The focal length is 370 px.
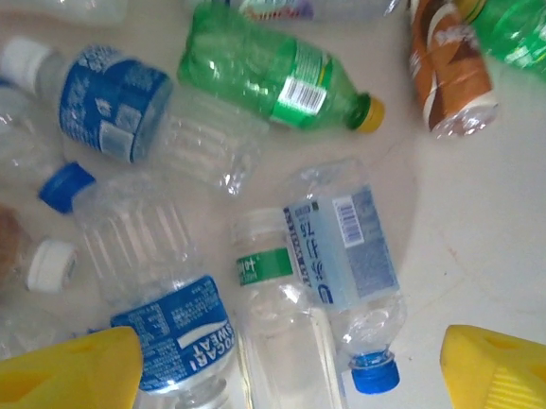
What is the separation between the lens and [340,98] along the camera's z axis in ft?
0.890

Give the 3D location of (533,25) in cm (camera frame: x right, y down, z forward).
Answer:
(23.5, -16.2, 32.7)

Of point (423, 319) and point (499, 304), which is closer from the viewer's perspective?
point (423, 319)

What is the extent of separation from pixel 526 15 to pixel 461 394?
1.232 ft

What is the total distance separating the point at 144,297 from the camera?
20.3cm

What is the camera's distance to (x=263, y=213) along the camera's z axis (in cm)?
25.4

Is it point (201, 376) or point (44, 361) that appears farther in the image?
point (201, 376)

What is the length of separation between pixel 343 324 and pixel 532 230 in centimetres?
24.4

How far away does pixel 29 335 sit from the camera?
0.217m

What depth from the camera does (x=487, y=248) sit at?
0.338m

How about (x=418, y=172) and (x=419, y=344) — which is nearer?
(x=419, y=344)

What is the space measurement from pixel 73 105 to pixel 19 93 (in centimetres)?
3.5

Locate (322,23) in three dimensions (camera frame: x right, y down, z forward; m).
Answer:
(0.042, -0.157, 0.319)

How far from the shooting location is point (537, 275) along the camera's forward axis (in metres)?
0.348

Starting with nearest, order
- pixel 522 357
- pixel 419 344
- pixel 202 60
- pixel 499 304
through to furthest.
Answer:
pixel 522 357 < pixel 202 60 < pixel 419 344 < pixel 499 304

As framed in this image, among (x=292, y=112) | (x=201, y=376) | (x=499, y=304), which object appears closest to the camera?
(x=201, y=376)

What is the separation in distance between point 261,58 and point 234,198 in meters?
0.102

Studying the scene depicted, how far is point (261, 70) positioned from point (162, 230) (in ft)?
0.406

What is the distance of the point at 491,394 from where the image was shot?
7.0cm

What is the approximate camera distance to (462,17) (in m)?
0.314

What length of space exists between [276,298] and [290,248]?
0.115 feet

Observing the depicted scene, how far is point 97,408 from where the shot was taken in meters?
0.076

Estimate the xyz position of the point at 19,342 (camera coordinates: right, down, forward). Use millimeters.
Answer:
(-141, 77, 209)
